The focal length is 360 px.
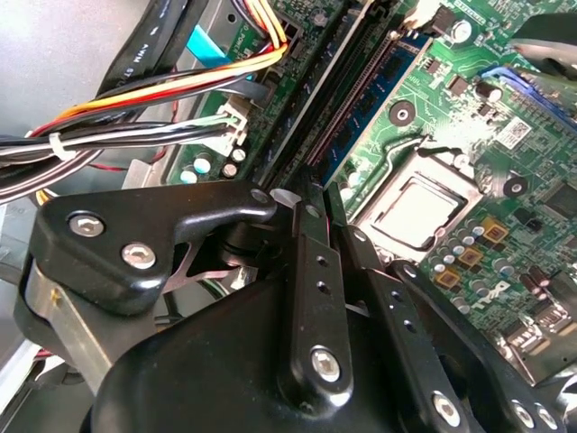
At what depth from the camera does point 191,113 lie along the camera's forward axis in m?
0.17

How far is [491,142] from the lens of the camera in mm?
168

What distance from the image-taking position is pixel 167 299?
0.771 ft

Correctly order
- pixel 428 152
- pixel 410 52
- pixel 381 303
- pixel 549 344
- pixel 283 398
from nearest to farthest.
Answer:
pixel 283 398 < pixel 381 303 < pixel 410 52 < pixel 428 152 < pixel 549 344

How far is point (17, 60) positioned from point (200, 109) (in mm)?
90

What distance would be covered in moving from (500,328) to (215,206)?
226 millimetres

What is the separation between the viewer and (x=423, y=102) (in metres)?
0.16

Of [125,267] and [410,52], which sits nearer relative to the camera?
[125,267]

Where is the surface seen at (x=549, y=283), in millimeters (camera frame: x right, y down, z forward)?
(158, 42, 212)

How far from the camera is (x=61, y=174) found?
125 mm

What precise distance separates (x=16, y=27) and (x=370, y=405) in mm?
203

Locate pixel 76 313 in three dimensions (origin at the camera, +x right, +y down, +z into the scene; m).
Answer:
(-0.040, 0.019, 0.067)

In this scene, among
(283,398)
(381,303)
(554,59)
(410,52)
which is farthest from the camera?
(410,52)

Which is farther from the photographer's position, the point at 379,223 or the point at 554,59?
the point at 379,223

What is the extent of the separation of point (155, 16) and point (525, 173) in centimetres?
17.8

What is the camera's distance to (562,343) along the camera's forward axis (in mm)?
221

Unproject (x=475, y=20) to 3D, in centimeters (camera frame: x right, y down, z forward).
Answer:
(7.5, -7.8, 14.2)

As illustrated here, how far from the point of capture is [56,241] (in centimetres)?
6.8

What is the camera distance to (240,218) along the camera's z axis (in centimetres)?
10.9

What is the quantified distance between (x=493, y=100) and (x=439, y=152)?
3.1 cm

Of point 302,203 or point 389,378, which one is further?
point 302,203

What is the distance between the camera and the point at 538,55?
0.12 m

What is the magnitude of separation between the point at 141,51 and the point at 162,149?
3.28 inches
